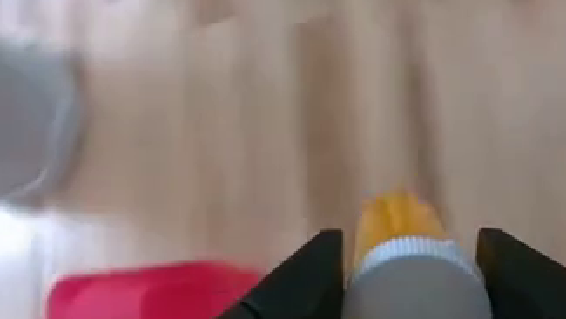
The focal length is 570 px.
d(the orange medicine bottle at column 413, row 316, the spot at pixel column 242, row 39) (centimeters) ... 34
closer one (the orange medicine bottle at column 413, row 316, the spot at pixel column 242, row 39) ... orange medicine bottle at column 413, row 316
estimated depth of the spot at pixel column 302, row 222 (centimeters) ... 36
